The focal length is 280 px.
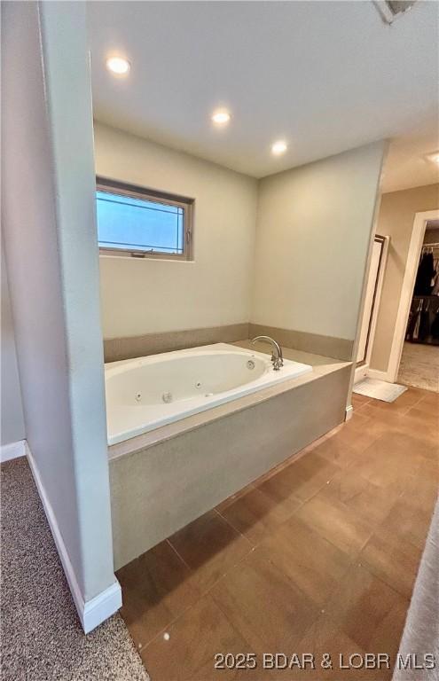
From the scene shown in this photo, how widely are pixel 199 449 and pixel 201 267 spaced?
5.83 feet

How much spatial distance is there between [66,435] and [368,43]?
2008mm

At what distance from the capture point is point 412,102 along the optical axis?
5.33ft

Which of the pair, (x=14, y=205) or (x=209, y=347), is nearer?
(x=14, y=205)

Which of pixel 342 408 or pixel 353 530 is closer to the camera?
pixel 353 530

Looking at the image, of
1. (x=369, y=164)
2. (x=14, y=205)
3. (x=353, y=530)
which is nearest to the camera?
(x=14, y=205)

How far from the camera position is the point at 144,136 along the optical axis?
2.08m

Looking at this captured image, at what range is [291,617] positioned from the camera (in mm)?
1084

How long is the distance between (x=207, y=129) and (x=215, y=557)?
259cm

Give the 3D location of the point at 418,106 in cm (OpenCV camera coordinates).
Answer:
(118, -139, 167)

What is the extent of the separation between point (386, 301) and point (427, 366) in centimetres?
171

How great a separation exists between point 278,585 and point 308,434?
1120 mm

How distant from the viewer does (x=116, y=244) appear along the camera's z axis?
2207mm

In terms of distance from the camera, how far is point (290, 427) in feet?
6.48

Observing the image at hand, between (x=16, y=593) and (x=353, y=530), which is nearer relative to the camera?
(x=16, y=593)

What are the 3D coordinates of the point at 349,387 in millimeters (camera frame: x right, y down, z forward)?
(1195, 427, 2572)

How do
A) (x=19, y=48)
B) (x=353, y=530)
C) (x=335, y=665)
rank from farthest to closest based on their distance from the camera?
(x=353, y=530) > (x=335, y=665) > (x=19, y=48)

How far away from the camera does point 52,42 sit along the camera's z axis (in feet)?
2.06

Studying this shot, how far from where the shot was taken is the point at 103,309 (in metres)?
2.12

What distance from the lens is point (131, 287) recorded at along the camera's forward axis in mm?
2254

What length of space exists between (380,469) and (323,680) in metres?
1.34

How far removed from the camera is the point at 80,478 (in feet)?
2.90

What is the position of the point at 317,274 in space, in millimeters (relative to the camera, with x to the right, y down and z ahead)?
(914, -614, 2605)
